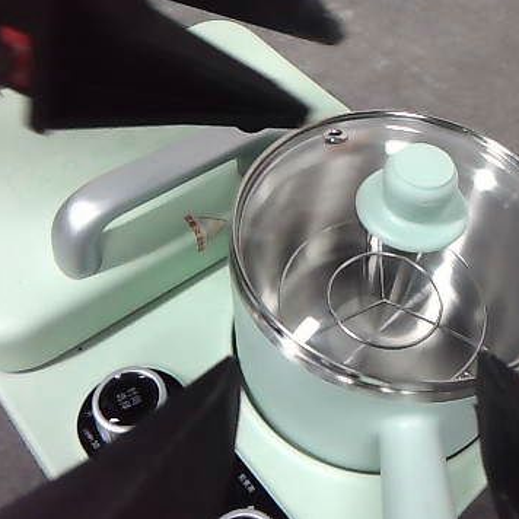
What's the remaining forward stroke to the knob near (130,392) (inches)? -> About 6.0 inches, forward only.
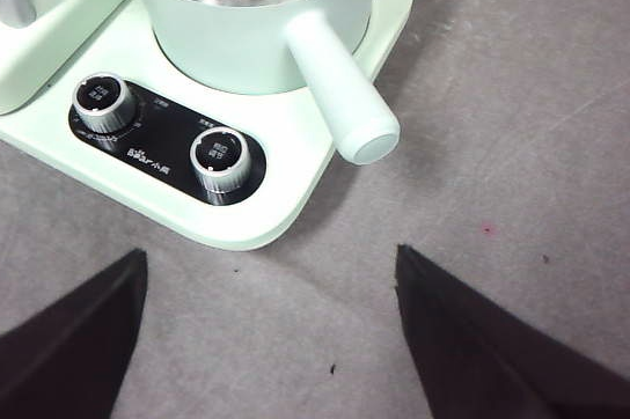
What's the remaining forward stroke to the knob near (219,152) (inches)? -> About 6.6 inches, forward only.
